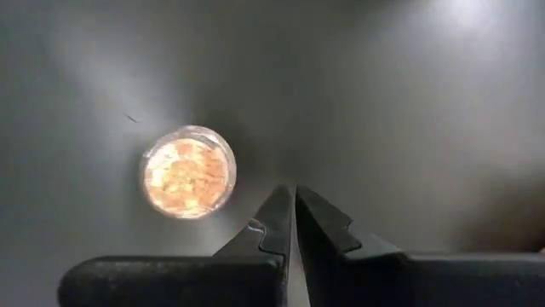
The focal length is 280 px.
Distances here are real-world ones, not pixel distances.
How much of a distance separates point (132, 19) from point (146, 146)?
2.86 inches

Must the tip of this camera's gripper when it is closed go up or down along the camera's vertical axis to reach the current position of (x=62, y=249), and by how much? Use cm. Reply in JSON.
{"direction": "down", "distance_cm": 3.8}

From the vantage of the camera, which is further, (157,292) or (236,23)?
(236,23)

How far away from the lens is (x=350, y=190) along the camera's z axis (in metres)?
0.19

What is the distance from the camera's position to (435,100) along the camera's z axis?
195 millimetres

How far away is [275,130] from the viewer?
17.6 centimetres

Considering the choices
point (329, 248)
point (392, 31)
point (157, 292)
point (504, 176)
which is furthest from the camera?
point (504, 176)

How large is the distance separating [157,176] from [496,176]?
0.778 feet

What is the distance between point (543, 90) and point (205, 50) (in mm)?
253

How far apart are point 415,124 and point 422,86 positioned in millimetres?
27

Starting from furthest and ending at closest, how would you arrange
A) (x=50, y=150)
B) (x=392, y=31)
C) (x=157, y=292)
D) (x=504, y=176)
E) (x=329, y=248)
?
(x=504, y=176) > (x=392, y=31) > (x=50, y=150) > (x=329, y=248) > (x=157, y=292)

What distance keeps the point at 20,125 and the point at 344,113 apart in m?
0.19

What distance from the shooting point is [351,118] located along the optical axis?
0.18m

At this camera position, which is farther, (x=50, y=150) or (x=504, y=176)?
(x=504, y=176)

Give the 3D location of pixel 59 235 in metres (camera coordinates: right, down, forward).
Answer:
(-0.121, 0.048, 0.157)

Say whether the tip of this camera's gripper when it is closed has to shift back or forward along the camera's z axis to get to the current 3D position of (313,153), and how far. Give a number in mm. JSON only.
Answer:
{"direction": "forward", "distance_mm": 72}

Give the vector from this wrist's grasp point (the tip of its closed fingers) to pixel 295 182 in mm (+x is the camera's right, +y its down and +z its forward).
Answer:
(5, 2, 71)

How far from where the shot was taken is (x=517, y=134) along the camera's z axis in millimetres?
209

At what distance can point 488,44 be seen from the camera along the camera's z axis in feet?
0.66

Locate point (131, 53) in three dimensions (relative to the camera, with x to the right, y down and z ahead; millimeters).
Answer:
(-80, -56, 158)

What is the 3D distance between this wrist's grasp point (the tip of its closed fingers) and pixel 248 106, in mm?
82

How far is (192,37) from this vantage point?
164 millimetres

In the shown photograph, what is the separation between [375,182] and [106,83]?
17.9 centimetres

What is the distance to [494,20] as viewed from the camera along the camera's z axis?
0.20 meters

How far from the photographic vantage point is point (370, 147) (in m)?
0.19

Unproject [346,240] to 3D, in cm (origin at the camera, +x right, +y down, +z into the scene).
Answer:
(1.7, 2.1, 6.4)

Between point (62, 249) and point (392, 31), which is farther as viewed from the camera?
point (392, 31)
